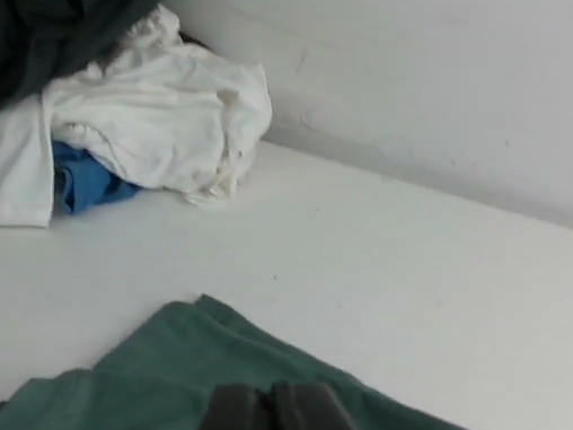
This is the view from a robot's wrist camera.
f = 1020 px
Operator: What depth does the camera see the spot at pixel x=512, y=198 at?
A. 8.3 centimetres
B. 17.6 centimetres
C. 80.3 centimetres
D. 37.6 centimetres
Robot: C
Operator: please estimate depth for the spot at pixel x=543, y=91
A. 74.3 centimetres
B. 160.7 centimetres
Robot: A
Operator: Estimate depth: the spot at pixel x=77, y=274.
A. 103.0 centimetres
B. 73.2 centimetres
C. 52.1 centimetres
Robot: B
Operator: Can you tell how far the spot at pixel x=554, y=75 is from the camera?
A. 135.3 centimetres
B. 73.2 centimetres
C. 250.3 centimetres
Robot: B
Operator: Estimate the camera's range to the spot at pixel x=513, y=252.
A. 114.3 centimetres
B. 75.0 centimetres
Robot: B
